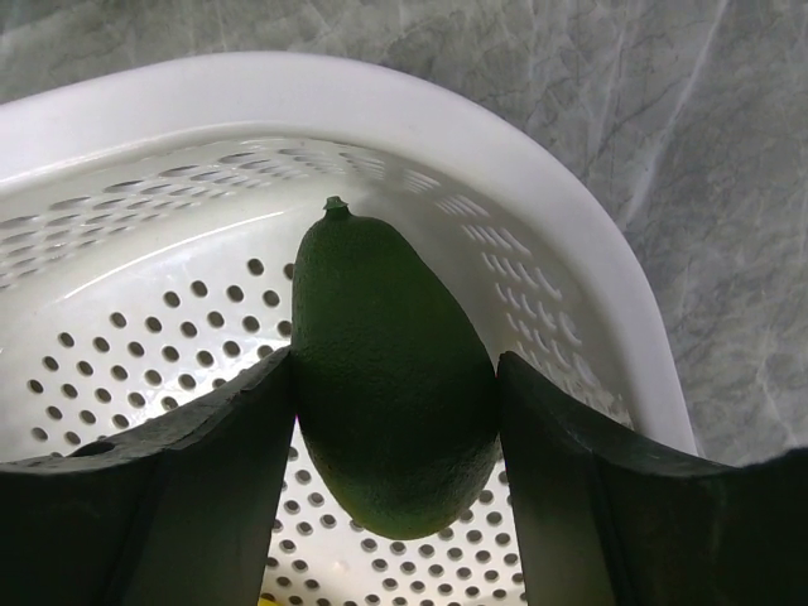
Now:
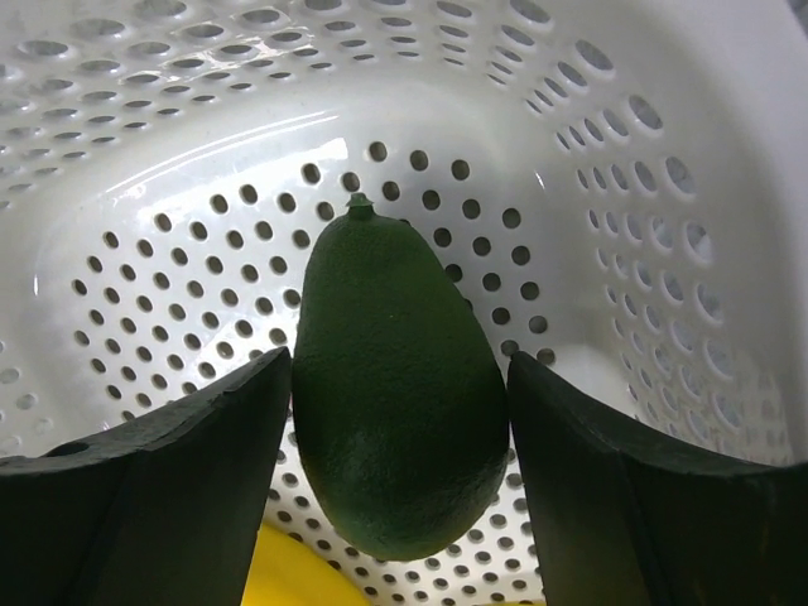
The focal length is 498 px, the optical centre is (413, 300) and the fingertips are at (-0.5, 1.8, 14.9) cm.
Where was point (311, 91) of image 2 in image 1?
[251, 199]
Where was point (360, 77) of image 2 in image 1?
[293, 187]
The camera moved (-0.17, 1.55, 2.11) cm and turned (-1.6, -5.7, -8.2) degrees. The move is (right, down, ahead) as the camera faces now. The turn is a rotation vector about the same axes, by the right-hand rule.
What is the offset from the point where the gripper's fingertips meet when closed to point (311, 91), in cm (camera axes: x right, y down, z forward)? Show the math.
In image 1: (251, 199)
Lens distortion: small
With the camera's turn undone = (251, 199) rotated by (1.6, 5.7, 8.2) degrees = (320, 169)
Disparity in y = 169 − 91 = 78 px
Pixels from centre = 169 − 300 = -131 px
Depth = (focal length × move down − pixels from centre × move ahead) / disparity = (498 × 1.55 − (-131) × 2.11) / 78 = (771.9 − (-276.41)) / 78 = 1048.31 / 78 = 13.4 cm
Right of the camera = (x − centre x) × depth / focal length = (311 − 413) × 13.4 / 498 = -2.7 cm
Down from the camera = (y − centre y) × depth / focal length = (91 − 300) × 13.4 / 498 = -5.6 cm
Offset = (right, down, depth) − fingertips = (-2.7, -5.6, 13.4) − (-0.5, 1.8, 14.9) = (-2.2, -7.4, -1.5) cm
Between the fingers? no
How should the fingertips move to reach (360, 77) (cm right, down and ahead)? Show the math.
In image 1: (293, 187)
Lens distortion: small
With the camera's turn undone = (293, 187) rotated by (1.6, 5.7, 8.2) degrees = (362, 162)
Disparity in y = 162 − 77 = 85 px
Pixels from centre = 162 − 300 = -138 px
Depth = (focal length × move down − pixels from centre × move ahead) / disparity = (498 × 1.55 − (-138) × 2.11) / 85 = (771.9 − (-291.18)) / 85 = 1063.08 / 85 = 12.5 cm
Right of the camera = (x − centre x) × depth / focal length = (360 − 413) × 12.5 / 498 = -1.3 cm
Down from the camera = (y − centre y) × depth / focal length = (77 − 300) × 12.5 / 498 = -5.6 cm
Offset = (right, down, depth) − fingertips = (-1.3, -5.6, 12.5) − (-0.5, 1.8, 14.9) = (-0.8, -7.4, -2.4) cm
Between the fingers? no
